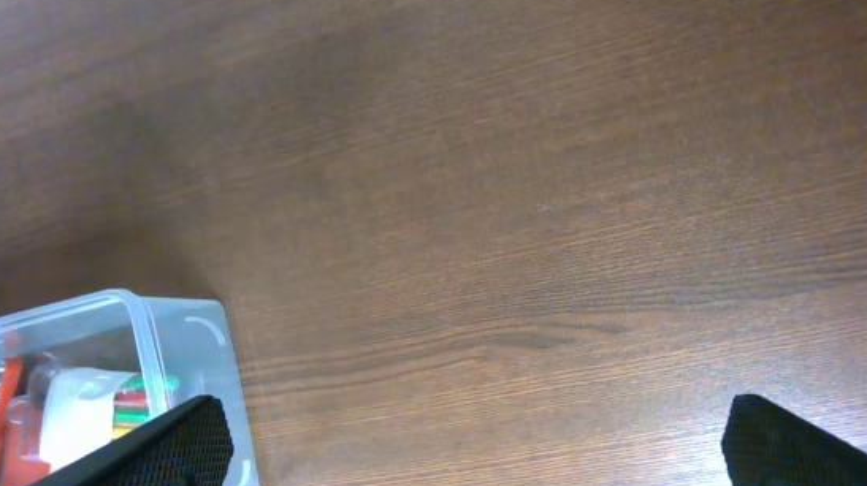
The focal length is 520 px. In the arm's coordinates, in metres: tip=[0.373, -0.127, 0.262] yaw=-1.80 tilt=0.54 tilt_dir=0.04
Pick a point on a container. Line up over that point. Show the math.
Container: pixel (151, 337)
Spot straight below the gripper: (532, 320)
Error right in the image ≈ -0.223 m
Error up in the image ≈ -0.009 m
Image right, in the arm's axes = (cos(yaw), sin(yaw)) = (cos(-1.80), sin(-1.80)) = (-0.227, -0.974)
Image up, in the arm's axes = (-sin(yaw), cos(yaw)) = (0.974, -0.227)
Move = error right × image right + error up × image up = -0.223 × (-0.227, -0.974) + (-0.009) × (0.974, -0.227) = (0.042, 0.219) m
Target = tip + move = (0.373, -0.127) + (0.042, 0.219) = (0.415, 0.092) m
Distance to move = √(0.042² + 0.219²) = 0.223 m
Lined up before moving (within 0.02 m)? 0.223 ≥ 0.02, so no
